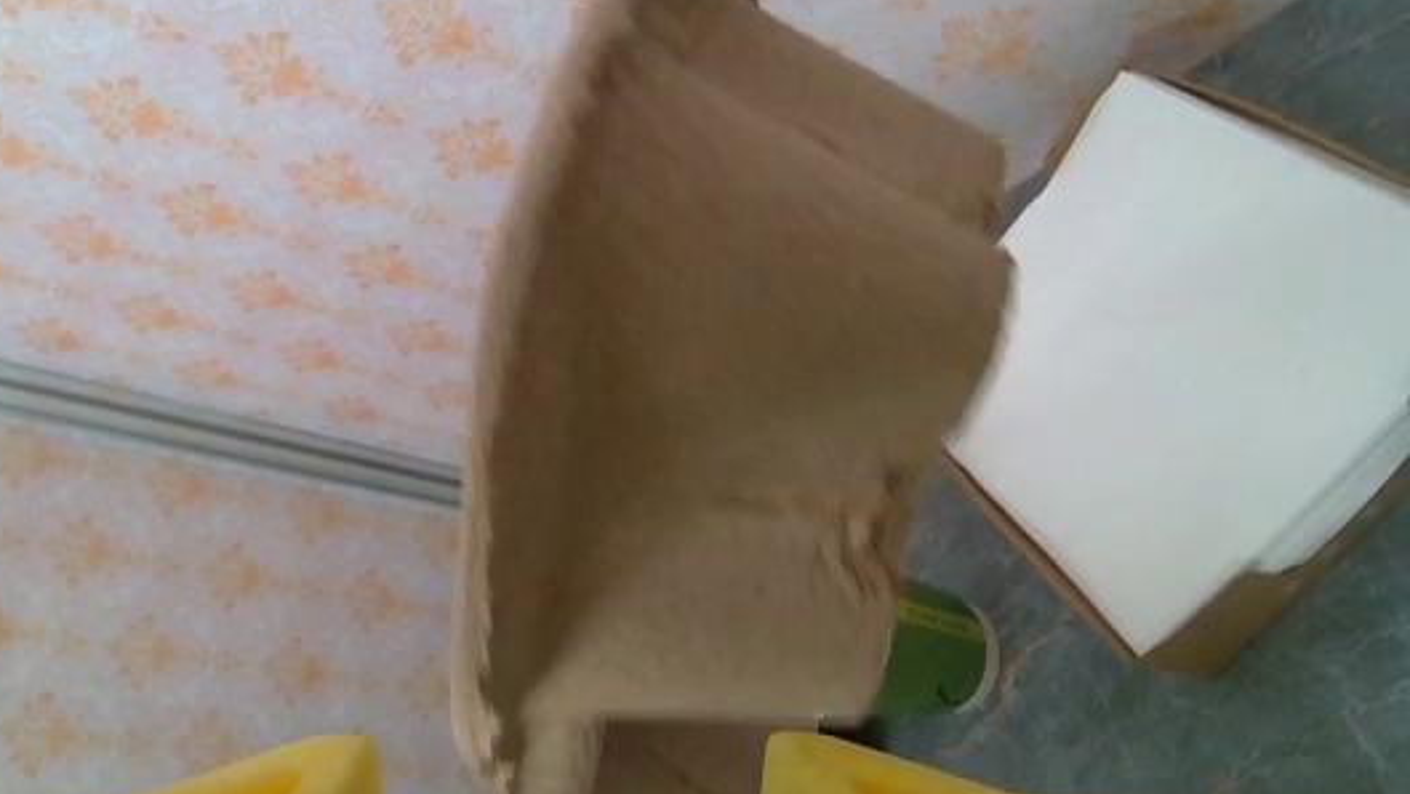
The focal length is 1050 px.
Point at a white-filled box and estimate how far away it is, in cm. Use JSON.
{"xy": [1198, 382], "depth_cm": 44.4}
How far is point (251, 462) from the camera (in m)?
0.921
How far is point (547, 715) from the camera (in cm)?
12.3
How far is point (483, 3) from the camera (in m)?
0.516
